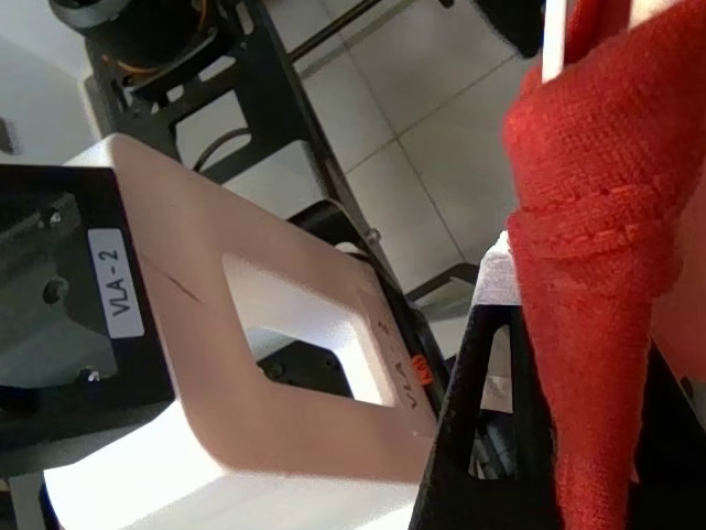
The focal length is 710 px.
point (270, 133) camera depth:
56.9 cm.
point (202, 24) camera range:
60.4 cm.
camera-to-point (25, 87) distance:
179.2 cm.
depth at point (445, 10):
156.9 cm.
